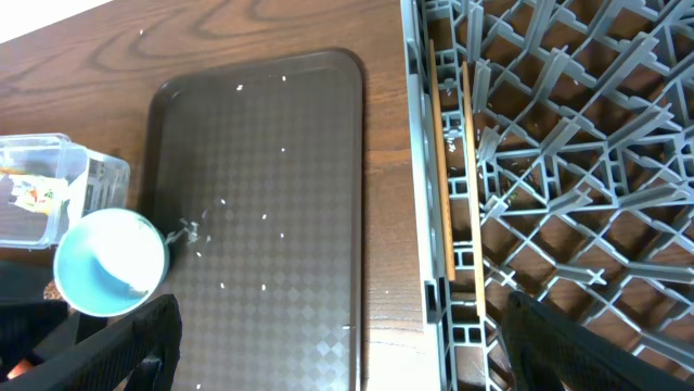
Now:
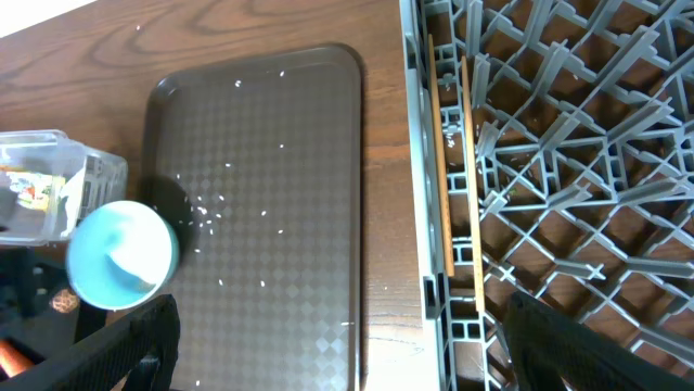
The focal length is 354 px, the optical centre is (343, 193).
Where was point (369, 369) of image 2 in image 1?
[369, 373]
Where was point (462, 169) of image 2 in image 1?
[463, 174]
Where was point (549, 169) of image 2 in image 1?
[549, 174]
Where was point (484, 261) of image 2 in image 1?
[485, 265]
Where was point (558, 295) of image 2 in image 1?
[560, 300]
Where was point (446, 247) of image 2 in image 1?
[447, 251]
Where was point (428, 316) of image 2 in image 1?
[429, 320]
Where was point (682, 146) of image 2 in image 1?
[682, 151]
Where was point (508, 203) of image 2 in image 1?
[508, 208]
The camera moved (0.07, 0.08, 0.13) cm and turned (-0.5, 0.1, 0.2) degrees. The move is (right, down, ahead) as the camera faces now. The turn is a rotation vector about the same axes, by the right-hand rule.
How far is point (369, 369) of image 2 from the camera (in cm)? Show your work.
Same point in image 1: (369, 373)
Lens distortion: small
Corrected for the turn = (369, 373) rotated by (0.5, -0.1, -0.2) degrees = (369, 369)
Shift in x = 369 − 369 = 0 px, too small to triangulate
Depth by eye ≈ 34.8 cm
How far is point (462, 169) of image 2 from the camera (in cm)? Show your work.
Same point in image 1: (463, 174)
Lens distortion: small
Corrected for the turn = (463, 174) rotated by (0.5, -0.1, -0.2) degrees = (462, 170)
Shift in y = 170 − 169 = 1 px, too small to triangulate
Depth by eye ≈ 34.4 cm
